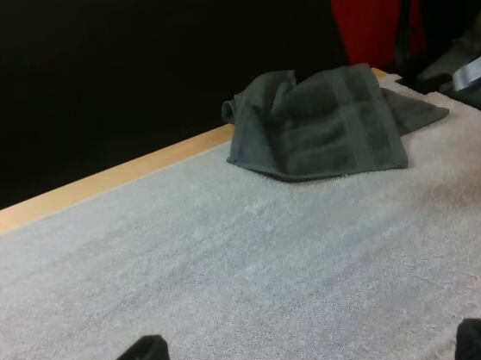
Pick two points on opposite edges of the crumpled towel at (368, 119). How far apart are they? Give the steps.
Actual size ~ 31.8 cm
Opposite edges: (233, 130), (447, 113)
Size in pixels = sqrt((447 - 233)**2 + (130 - 113)**2) = 215 px
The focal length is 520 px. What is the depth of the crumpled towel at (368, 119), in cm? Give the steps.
Depth = focal length * actual size / size in pixels = 520 * 31.8 / 215 = 76.9 cm
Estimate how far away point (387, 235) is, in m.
0.58
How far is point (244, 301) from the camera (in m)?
0.52
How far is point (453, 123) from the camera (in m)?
0.76
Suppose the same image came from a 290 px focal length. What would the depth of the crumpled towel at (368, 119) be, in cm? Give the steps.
Depth = focal length * actual size / size in pixels = 290 * 31.8 / 215 = 42.9 cm
